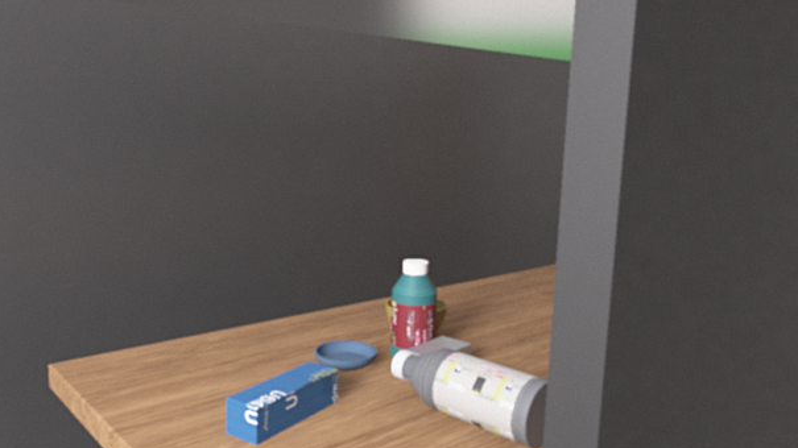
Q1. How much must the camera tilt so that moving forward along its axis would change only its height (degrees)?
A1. roughly 81 deg

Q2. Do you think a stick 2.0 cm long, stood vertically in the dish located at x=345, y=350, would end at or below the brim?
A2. no

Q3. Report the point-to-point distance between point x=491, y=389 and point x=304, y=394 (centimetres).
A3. roughly 17.8 cm

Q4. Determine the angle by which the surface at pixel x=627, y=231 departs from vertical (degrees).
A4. roughly 0 deg

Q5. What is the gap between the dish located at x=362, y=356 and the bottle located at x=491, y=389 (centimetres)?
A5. roughly 6.4 cm

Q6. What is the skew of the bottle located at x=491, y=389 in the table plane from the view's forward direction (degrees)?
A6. roughly 48 deg

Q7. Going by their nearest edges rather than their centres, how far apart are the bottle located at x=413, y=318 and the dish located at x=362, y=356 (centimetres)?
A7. roughly 2.5 cm

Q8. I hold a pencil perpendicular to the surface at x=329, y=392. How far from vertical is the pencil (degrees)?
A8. roughly 90 deg

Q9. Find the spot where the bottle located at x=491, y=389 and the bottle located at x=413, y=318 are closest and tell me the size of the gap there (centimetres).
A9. roughly 7.9 cm

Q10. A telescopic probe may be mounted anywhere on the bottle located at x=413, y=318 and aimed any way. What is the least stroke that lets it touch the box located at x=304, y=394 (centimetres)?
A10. roughly 14.5 cm

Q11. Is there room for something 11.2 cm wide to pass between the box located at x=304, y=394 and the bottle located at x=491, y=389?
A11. no

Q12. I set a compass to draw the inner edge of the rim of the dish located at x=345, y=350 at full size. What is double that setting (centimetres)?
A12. roughly 7.0 cm

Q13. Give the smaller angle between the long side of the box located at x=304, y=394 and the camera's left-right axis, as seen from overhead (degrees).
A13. roughly 58 deg

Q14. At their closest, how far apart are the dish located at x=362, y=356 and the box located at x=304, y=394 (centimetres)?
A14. roughly 6.0 cm

